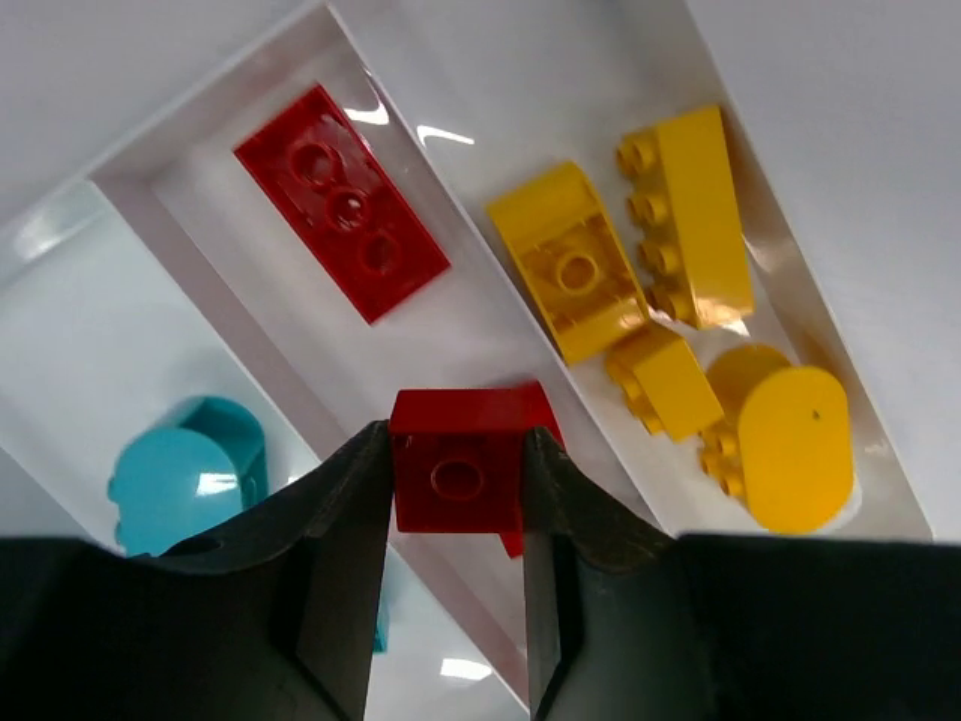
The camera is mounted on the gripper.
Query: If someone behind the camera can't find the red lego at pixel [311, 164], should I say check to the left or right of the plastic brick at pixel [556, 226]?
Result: left
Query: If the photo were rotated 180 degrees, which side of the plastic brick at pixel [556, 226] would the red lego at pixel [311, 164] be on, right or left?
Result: right
